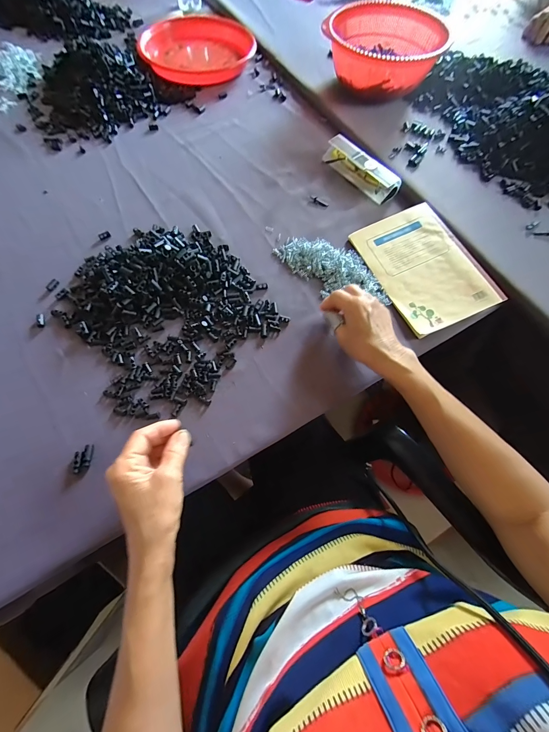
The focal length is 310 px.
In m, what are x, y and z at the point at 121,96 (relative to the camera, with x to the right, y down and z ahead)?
(-0.313, -0.552, 0.640)

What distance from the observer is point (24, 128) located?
627mm

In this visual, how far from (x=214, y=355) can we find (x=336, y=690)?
341 mm

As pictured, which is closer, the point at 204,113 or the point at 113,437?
the point at 113,437

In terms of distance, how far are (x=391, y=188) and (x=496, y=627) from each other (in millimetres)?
598

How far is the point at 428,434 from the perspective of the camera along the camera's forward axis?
1.204 ft

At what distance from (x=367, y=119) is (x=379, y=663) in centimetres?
84.6

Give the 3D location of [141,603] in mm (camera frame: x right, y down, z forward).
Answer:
(-106, 190, 247)

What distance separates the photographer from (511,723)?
0.17 metres

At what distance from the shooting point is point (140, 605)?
0.25m

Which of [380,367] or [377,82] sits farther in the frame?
[377,82]

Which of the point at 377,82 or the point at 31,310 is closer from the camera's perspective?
the point at 31,310

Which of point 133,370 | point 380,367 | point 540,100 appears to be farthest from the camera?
point 540,100

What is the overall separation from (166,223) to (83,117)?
0.34m

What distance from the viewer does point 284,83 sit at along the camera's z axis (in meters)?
0.71

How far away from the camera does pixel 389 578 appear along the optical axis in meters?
0.30

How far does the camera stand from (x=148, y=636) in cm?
24.6

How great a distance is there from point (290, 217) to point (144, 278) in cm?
26.7

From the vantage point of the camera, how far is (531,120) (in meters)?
0.55

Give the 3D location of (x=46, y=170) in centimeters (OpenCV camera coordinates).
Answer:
(-42.0, -36.1, 57.6)

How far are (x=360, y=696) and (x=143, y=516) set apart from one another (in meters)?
0.20

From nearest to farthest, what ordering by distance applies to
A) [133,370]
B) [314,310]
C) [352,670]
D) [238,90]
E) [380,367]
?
[352,670] → [380,367] → [133,370] → [314,310] → [238,90]

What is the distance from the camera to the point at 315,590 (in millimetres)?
289
